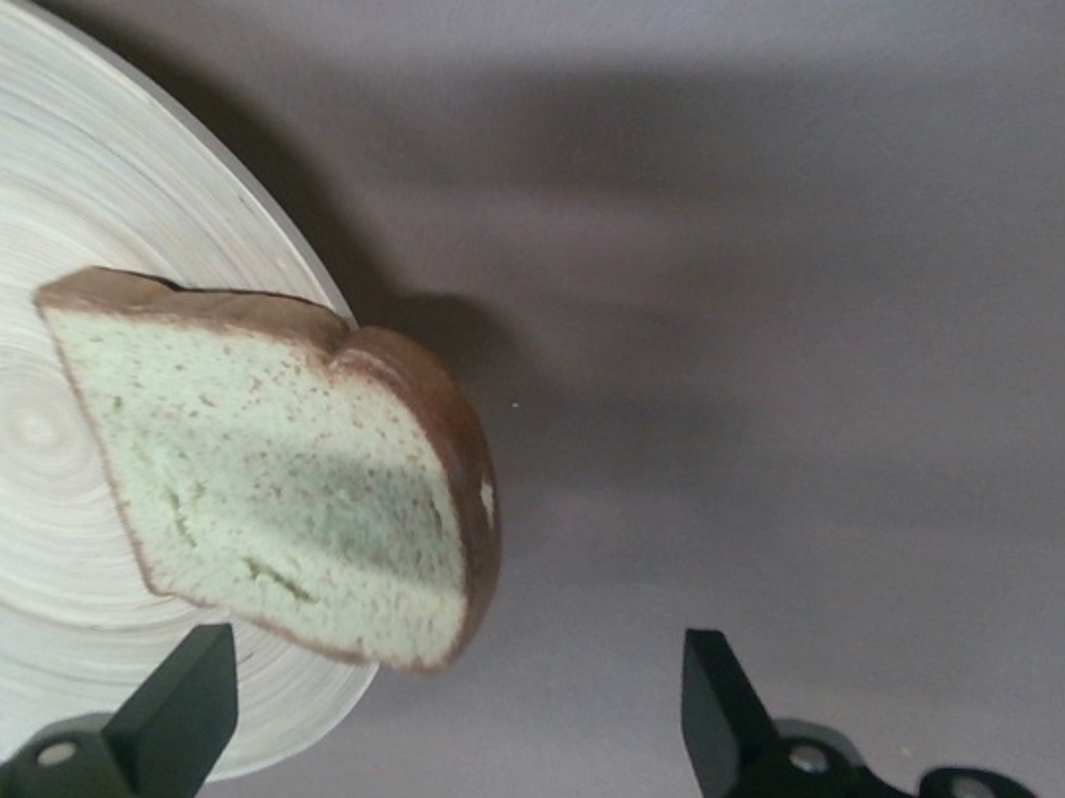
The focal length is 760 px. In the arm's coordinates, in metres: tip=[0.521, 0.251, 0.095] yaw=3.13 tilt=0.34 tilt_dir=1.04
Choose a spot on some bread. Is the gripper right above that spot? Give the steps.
Bread: at (297, 460)
Where the gripper would land: (497, 552)
Offset right in the picture ~ -0.057 m
Offset up in the picture ~ 0.016 m
Picture right, in the arm's axes = (cos(yaw), sin(yaw)) = (cos(3.13), sin(3.13)) = (-1.000, 0.012)
Picture up, in the arm's axes = (-sin(yaw), cos(yaw)) = (-0.012, -1.000)
Move = offset right * picture right + offset up * picture up = -0.057 * (-1.000, 0.012) + 0.016 * (-0.012, -1.000) = (0.057, -0.017) m
New position = tip + move = (0.521, 0.251) + (0.057, -0.017) = (0.578, 0.234) m
Distance to move = sqrt(0.057**2 + (-0.017)**2) = 0.059 m
Lined up (within 0.02 m)? 0.059 >= 0.02, so no
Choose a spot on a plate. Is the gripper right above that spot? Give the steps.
Plate: at (38, 162)
Where the gripper would land: (497, 552)
Offset right in the picture ~ -0.144 m
Offset up in the picture ~ 0.089 m
Picture right, in the arm's axes = (cos(yaw), sin(yaw)) = (cos(3.13), sin(3.13)) = (-1.000, 0.012)
Picture up, in the arm's axes = (-sin(yaw), cos(yaw)) = (-0.012, -1.000)
Move = offset right * picture right + offset up * picture up = -0.144 * (-1.000, 0.012) + 0.089 * (-0.012, -1.000) = (0.143, -0.091) m
New position = tip + move = (0.521, 0.251) + (0.143, -0.091) = (0.664, 0.160) m
Distance to move = sqrt(0.143**2 + (-0.091)**2) = 0.169 m
Lined up (within 0.02 m)? 0.169 >= 0.02, so no
